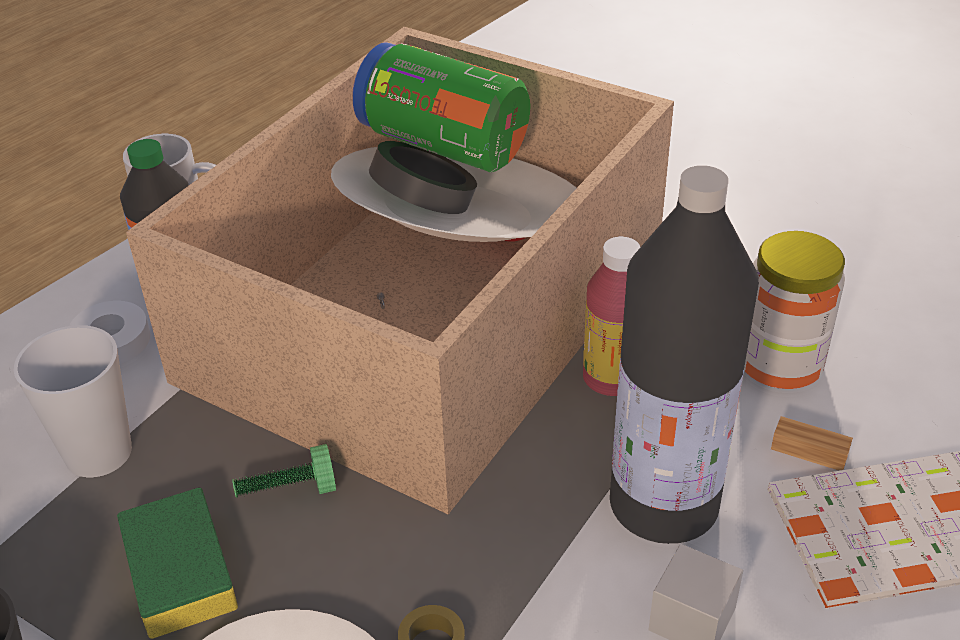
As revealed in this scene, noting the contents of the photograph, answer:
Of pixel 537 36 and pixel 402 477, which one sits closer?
pixel 402 477

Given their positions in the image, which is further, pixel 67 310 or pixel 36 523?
pixel 67 310

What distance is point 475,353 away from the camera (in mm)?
882

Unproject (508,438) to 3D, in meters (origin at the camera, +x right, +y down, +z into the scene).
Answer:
(0.024, 0.101, 1.002)

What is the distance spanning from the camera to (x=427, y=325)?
1.109 meters

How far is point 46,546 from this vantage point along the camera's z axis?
926mm

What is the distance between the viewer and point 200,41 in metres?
3.227

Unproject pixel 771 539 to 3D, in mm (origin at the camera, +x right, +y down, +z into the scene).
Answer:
(227, 171, 918)

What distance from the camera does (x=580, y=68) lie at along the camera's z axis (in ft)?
4.839

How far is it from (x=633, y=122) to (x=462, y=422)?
0.367 meters

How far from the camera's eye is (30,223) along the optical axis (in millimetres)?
2609

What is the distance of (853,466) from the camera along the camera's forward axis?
97.2cm

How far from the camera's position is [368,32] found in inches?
127.74

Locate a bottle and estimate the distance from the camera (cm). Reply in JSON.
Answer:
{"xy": [681, 365], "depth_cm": 79.0}

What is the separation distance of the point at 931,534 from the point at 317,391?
48.9 centimetres

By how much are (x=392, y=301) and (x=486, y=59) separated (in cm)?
25.5

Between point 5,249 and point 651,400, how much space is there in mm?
2073

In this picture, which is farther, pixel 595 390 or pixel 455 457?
pixel 595 390
